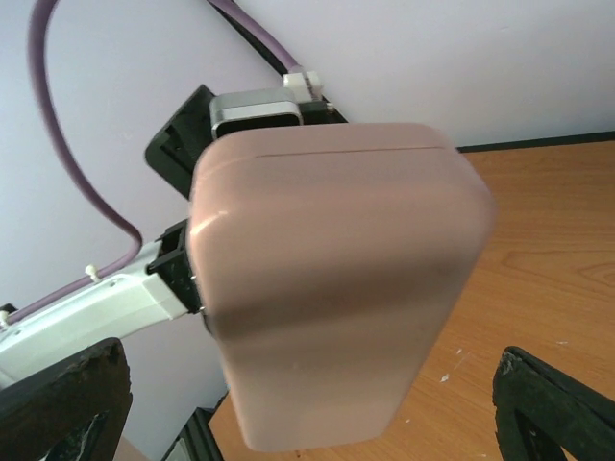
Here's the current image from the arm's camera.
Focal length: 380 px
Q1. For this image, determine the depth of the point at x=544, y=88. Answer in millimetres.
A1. 525 millimetres, roughly.

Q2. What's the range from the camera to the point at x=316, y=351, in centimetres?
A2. Approximately 11.1 centimetres.

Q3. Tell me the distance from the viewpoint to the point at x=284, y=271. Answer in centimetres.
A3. 8.4 centimetres.

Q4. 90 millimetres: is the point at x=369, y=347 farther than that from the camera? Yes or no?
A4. yes

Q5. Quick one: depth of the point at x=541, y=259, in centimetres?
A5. 46.7 centimetres or so.

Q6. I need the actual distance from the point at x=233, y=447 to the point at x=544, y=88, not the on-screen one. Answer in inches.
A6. 30.1 inches or so.

